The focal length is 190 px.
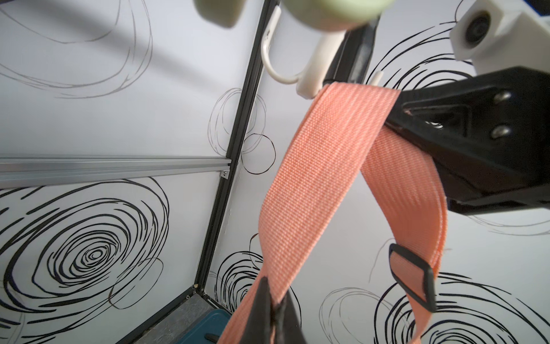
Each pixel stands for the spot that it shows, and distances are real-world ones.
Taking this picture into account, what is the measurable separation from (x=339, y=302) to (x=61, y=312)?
0.58 m

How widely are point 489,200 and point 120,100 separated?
17.16 inches

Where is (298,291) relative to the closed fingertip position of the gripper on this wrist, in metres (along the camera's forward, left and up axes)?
(0.450, -0.072, -0.263)

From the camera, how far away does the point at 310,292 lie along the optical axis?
529mm

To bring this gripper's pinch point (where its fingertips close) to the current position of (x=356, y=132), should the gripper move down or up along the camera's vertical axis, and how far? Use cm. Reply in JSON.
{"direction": "up", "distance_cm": 7.0}

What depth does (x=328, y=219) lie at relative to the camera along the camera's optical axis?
87mm

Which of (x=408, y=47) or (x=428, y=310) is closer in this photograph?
(x=428, y=310)

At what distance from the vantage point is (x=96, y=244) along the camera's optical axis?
356mm

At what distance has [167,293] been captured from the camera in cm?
56.6

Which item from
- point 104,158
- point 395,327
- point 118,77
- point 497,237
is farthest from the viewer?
point 395,327

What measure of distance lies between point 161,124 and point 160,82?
7.4 cm

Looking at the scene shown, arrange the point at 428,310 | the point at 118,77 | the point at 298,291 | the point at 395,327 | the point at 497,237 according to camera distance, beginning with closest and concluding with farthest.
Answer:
1. the point at 428,310
2. the point at 118,77
3. the point at 497,237
4. the point at 395,327
5. the point at 298,291

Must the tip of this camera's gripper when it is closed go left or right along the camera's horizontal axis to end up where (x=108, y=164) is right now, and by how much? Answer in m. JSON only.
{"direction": "left", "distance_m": 0.262}

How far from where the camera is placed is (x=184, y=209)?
20.27 inches

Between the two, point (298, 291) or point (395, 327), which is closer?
point (395, 327)

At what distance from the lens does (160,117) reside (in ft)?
1.22

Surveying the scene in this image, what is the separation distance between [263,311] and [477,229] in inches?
20.26

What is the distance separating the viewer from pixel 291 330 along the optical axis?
61 millimetres

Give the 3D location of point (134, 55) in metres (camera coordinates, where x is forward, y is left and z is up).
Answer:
(0.300, 0.217, 0.174)

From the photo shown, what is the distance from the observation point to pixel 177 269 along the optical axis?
1.883 ft

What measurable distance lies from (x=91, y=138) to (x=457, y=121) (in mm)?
431

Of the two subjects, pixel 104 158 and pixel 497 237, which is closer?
pixel 104 158

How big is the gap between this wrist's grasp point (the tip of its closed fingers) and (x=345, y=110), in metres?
0.09

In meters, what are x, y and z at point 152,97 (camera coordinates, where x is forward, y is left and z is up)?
(0.346, 0.218, 0.129)

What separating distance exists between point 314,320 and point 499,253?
42.8 centimetres

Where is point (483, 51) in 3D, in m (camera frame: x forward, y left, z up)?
(0.140, -0.155, 0.084)

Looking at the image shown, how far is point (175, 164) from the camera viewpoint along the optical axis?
41.9 centimetres
